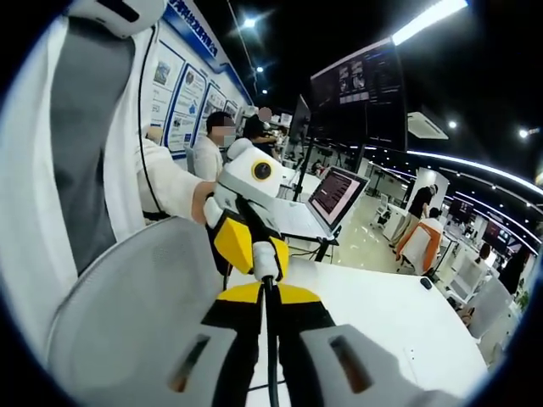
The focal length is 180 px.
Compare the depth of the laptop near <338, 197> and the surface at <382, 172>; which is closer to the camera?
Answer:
laptop near <338, 197>
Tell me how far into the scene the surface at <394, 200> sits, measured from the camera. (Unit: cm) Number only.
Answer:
442
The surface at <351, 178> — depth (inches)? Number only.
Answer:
25
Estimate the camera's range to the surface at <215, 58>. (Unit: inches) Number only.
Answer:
74
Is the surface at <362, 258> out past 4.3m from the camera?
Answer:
no
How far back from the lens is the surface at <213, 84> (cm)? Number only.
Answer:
212
